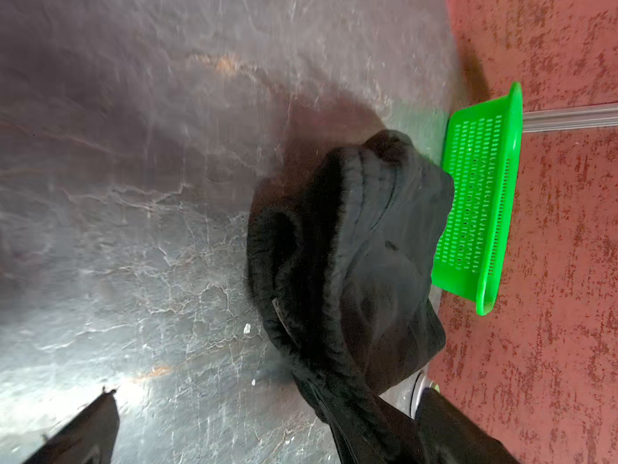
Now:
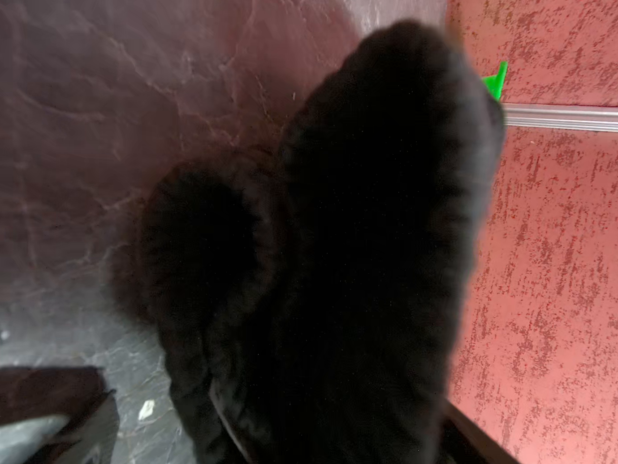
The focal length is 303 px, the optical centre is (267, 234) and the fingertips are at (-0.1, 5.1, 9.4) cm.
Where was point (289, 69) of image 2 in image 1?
[312, 139]
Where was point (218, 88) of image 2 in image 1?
[273, 159]
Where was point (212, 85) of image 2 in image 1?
[270, 158]
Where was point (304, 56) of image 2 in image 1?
[322, 129]
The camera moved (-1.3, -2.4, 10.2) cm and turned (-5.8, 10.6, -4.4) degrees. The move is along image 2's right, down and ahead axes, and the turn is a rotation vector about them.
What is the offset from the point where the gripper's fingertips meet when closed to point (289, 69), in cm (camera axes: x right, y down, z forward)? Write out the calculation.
Same point in image 1: (312, 139)
Lens distortion: small
Corrected for the turn = (312, 139) rotated by (5.8, -10.6, 4.4) degrees = (265, 107)
Parallax in y = 107 - 69 = 38 px
Pixels from centre = 107 - 234 = -127 px
Depth = (focal length * move down - pixels from centre * move ahead) / parallax = (303 * (-2.4) - (-127) * 10.2) / 38 = (-727.2 - (-1295.4)) / 38 = 568.2 / 38 = 15.0 cm
Right of the camera ~ 1.1 cm
Down from the camera ~ -7.6 cm
From the fingertips = (right, down, depth) - fingertips = (1.1, -7.6, 15.0) - (-0.1, 5.1, 9.4) = (1.2, -12.7, 5.6) cm
Between the fingers? no
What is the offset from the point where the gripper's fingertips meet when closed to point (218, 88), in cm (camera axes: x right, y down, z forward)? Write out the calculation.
Same point in image 1: (273, 159)
Lens distortion: small
Corrected for the turn = (273, 159) rotated by (5.8, -10.6, 4.4) degrees = (223, 123)
Parallax in y = 123 - 88 = 35 px
Pixels from centre = 123 - 234 = -111 px
Depth = (focal length * move down - pixels from centre * move ahead) / parallax = (303 * (-2.4) - (-111) * 10.2) / 35 = (-727.2 - (-1132.2)) / 35 = 405 / 35 = 11.6 cm
Right of the camera ~ -1.9 cm
Down from the camera ~ -5.2 cm
From the fingertips = (right, down, depth) - fingertips = (-1.9, -5.2, 11.6) - (-0.1, 5.1, 9.4) = (-1.8, -10.3, 2.2) cm
Between the fingers? no
